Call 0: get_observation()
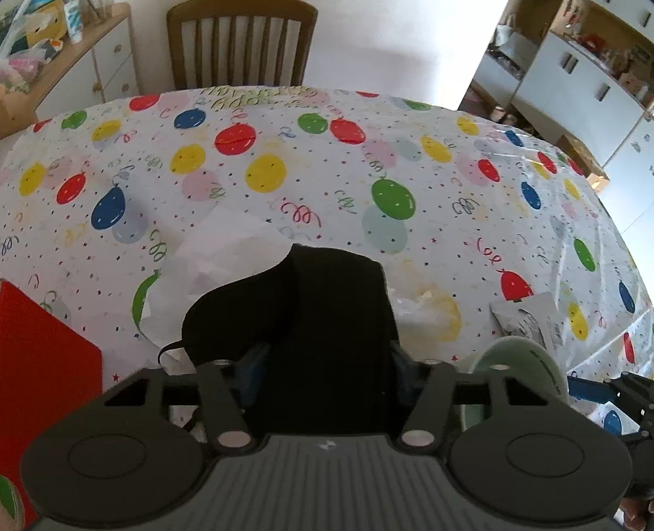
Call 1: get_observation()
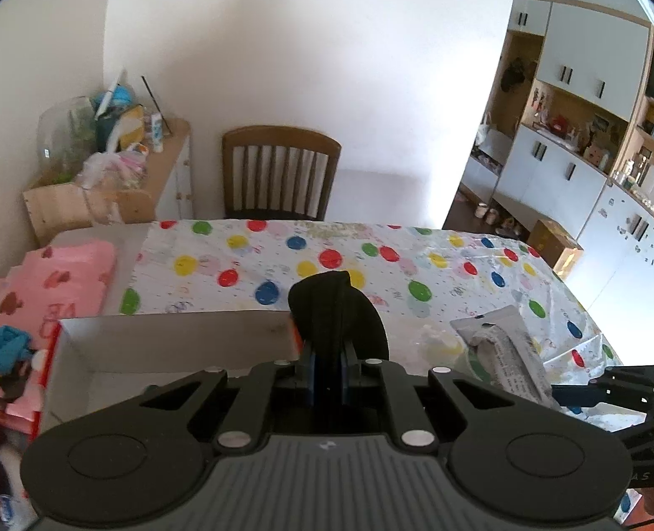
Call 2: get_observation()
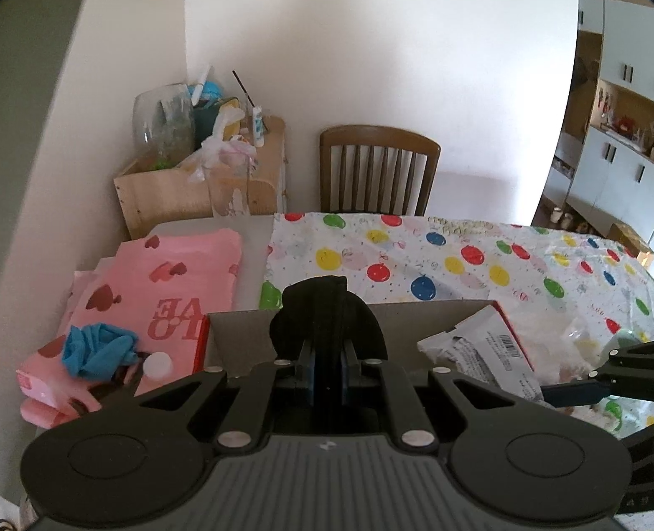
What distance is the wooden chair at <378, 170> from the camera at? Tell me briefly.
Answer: Roughly 1.171 metres.
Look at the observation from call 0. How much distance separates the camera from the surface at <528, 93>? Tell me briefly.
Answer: I'd say 1.777 metres.
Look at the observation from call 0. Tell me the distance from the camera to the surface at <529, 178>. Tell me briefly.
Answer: It's 0.375 metres away.
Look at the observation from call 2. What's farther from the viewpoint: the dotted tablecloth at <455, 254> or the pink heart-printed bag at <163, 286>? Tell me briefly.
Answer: The dotted tablecloth is farther.
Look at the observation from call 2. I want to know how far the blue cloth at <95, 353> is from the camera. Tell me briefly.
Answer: It's roughly 0.270 metres from the lens.
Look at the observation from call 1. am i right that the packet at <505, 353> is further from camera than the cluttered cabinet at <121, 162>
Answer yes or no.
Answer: no
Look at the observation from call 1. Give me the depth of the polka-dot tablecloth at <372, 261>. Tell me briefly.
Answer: That's 0.588 metres.
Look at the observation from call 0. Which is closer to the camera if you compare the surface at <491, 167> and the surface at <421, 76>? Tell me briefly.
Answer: Going with the surface at <491, 167>.
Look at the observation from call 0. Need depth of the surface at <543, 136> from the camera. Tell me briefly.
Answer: Estimated at 1.771 metres.
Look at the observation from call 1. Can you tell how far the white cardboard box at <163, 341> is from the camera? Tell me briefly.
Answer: Around 0.306 metres.
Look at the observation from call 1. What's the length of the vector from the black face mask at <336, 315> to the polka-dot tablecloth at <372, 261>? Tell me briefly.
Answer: Approximately 0.455 metres.
